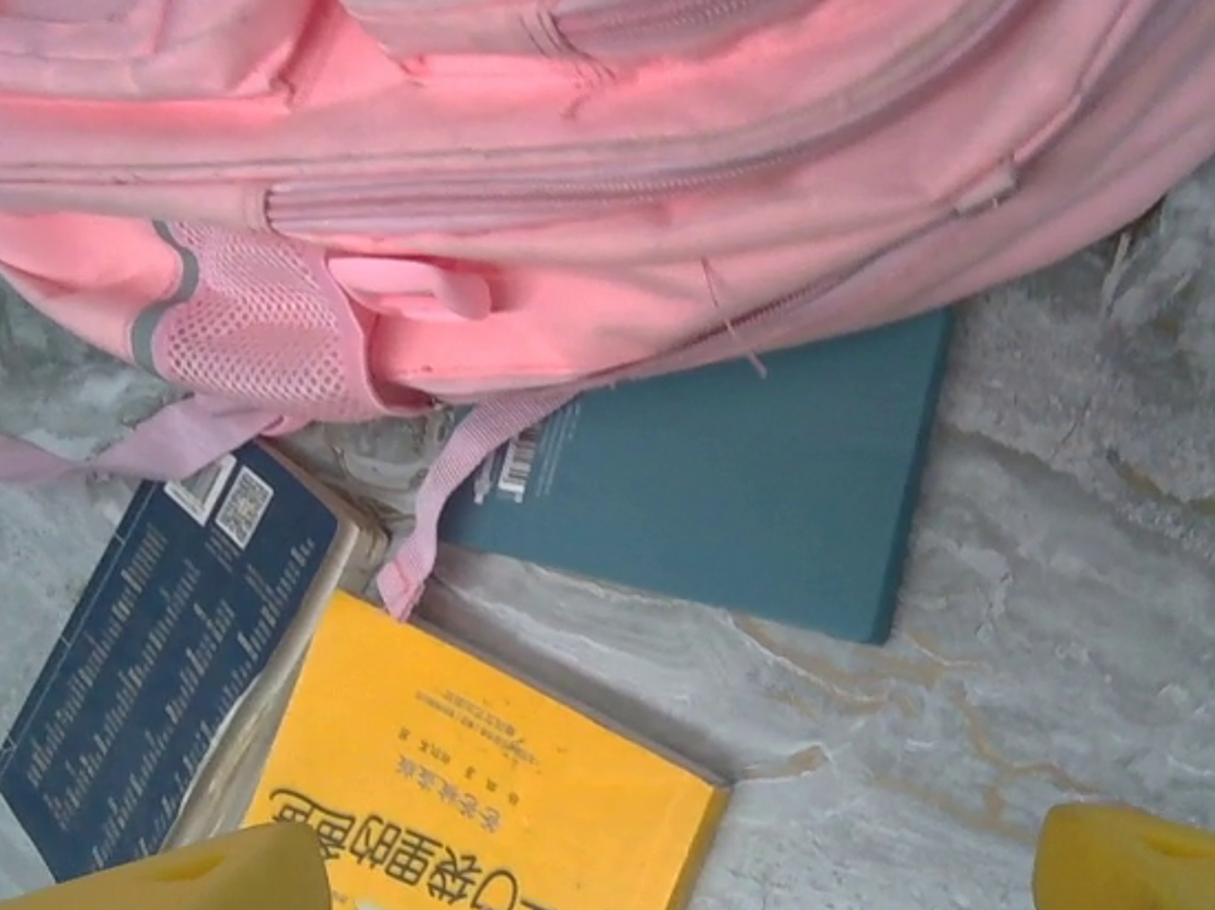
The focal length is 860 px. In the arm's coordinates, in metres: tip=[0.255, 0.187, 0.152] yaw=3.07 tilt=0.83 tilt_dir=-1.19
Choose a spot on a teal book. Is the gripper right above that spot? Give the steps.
Teal book: pixel (733, 474)
Spot straight below the gripper: (919, 805)
Offset right in the picture ≈ -0.038 m
Offset up in the picture ≈ 0.087 m
Picture right, in the arm's axes = (cos(yaw), sin(yaw)) = (cos(3.07), sin(3.07)) = (-0.997, 0.072)
Picture up, in the arm's axes = (-sin(yaw), cos(yaw)) = (-0.072, -0.997)
Move = offset right × picture right + offset up × picture up = -0.038 × (-0.997, 0.072) + 0.087 × (-0.072, -0.997) = (0.032, -0.089) m
Goal = tip + move = (0.255, 0.187) + (0.032, -0.089) = (0.287, 0.098) m
Distance to move = √(0.032² + (-0.089)²) = 0.095 m
Lined up (within 0.02 m)? 0.095 ≥ 0.02, so no
